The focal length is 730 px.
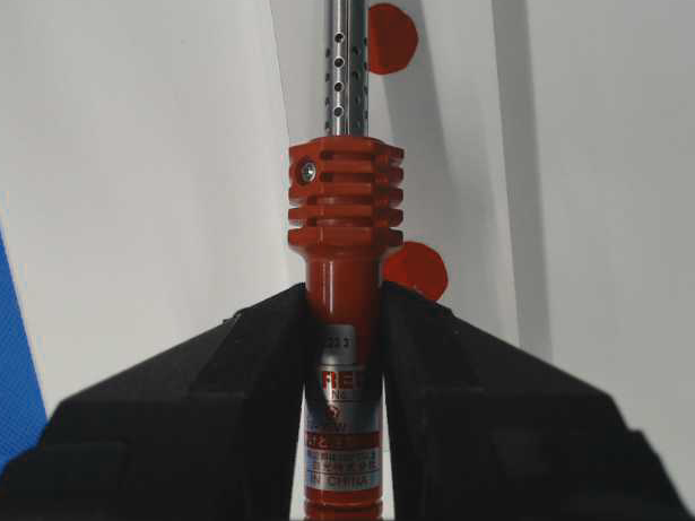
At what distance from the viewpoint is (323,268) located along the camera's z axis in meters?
0.148

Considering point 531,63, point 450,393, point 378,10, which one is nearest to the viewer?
point 450,393

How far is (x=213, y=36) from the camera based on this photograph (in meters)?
0.199

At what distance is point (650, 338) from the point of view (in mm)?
216

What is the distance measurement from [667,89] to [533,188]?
44 mm

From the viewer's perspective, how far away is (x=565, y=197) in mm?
208

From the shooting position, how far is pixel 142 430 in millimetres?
79

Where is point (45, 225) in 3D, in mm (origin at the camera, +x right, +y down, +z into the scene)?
(-86, -10, 209)

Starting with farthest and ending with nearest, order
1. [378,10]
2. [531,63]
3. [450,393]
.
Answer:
1. [531,63]
2. [378,10]
3. [450,393]

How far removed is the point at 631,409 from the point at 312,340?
4.76 inches

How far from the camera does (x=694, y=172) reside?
0.207 metres

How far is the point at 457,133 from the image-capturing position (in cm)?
18.8

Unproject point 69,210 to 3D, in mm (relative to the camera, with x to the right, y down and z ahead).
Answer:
(-79, -14, 208)

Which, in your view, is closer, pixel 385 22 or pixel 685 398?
pixel 385 22

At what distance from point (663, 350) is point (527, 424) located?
6.11 inches

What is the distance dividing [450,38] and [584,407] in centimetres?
12.4

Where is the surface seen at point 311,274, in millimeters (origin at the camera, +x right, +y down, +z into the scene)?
(-7, 3, 151)

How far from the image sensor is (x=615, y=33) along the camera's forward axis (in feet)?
0.654

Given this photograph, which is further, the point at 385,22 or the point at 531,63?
the point at 531,63

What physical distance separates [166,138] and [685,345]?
162 mm

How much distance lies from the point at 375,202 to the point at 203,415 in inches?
2.97

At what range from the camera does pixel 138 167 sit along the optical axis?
20.6 centimetres

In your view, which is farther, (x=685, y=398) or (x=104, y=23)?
(x=685, y=398)
